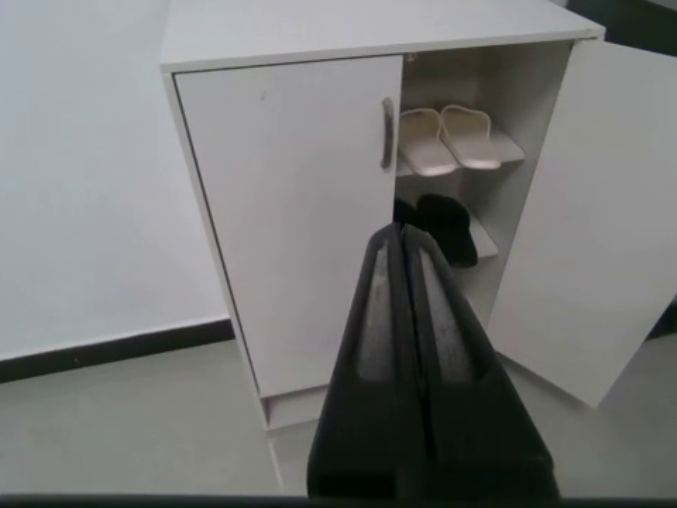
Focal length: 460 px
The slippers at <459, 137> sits 72 centimeters from the camera.
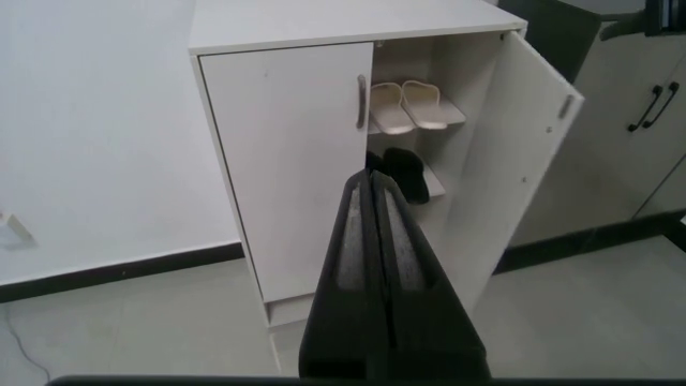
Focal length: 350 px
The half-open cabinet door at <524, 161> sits 59 centimeters from the camera.
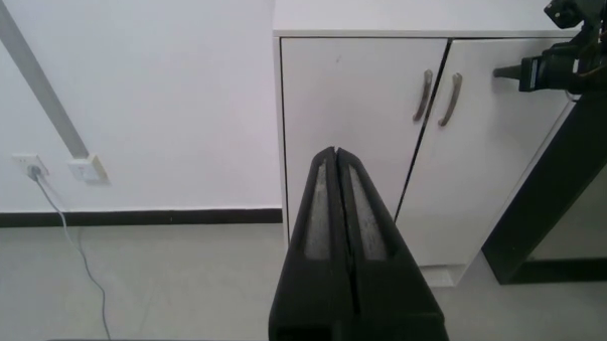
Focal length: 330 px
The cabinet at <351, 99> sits 52 centimeters from the camera.
